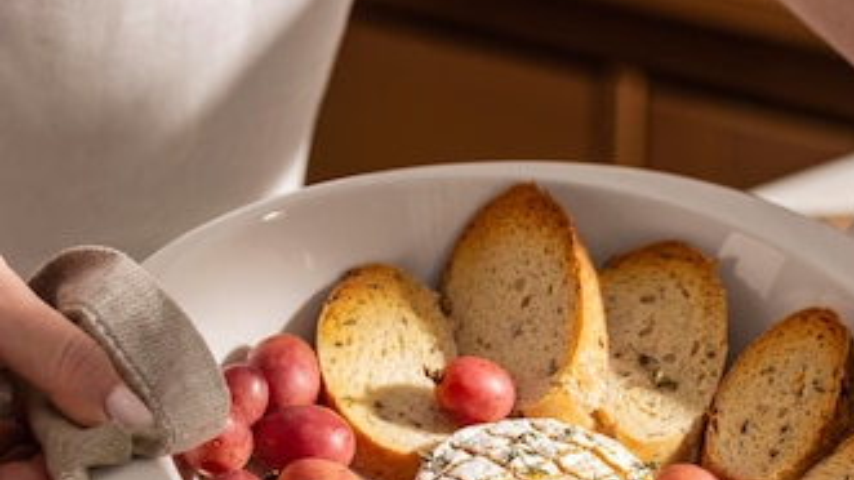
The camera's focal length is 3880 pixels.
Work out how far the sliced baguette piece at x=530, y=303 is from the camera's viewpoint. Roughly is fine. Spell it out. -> Four feet
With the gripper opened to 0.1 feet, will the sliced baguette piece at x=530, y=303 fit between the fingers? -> No
